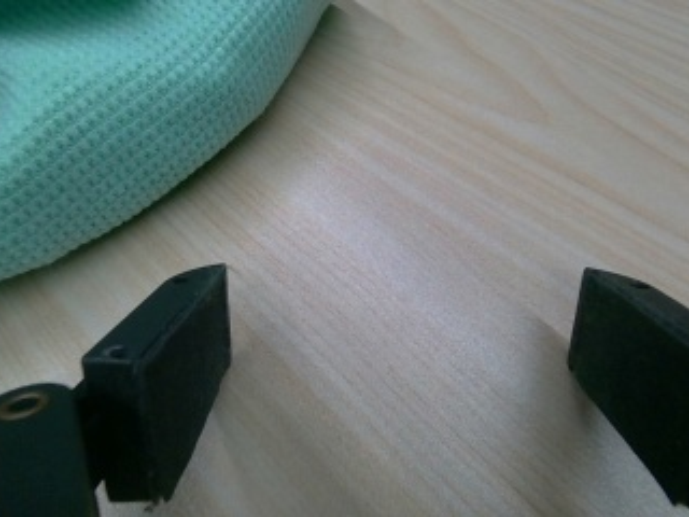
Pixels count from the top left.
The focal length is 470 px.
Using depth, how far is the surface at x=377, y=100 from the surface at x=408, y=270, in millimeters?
59 mm
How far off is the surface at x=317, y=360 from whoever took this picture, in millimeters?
106 mm
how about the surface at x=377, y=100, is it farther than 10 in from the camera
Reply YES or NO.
NO
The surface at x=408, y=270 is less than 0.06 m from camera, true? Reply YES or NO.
NO
